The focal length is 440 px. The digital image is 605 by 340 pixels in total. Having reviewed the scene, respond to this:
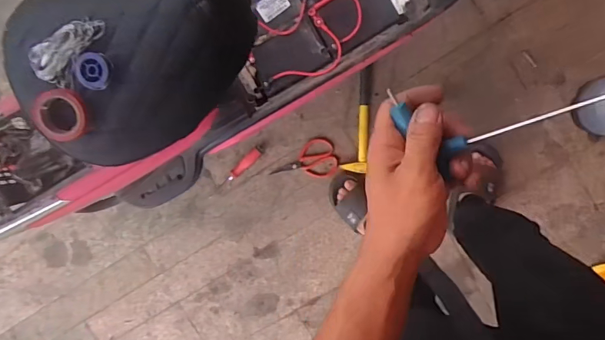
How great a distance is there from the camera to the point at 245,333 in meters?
1.279

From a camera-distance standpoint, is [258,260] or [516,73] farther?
[258,260]

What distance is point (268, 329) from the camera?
4.153ft

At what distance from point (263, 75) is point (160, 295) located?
79.2 centimetres

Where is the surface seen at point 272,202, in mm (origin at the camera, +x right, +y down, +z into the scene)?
(-86, 92, 1246)

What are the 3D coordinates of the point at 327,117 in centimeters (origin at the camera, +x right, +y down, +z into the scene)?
(6.8, -14.6, 120.2)

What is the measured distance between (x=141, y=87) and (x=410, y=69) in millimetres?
824

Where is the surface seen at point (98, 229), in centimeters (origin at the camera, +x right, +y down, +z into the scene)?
(-61.8, 18.1, 131.2)

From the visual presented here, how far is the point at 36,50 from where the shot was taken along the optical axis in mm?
491

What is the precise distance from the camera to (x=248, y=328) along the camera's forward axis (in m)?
1.281

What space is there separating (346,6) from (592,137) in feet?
2.426

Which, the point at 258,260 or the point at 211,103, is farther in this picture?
the point at 258,260

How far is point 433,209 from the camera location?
0.307 m

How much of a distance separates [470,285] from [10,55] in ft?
3.717

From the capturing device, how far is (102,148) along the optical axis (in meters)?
0.537

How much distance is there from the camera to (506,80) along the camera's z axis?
1.142m

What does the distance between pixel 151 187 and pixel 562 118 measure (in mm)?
1017

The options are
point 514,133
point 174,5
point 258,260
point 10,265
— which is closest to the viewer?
point 174,5

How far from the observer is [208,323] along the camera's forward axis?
1.291m

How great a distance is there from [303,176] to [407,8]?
0.545 meters

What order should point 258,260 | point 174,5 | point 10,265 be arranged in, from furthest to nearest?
point 10,265 > point 258,260 > point 174,5

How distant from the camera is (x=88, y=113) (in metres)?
0.499

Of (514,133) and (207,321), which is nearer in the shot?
(514,133)
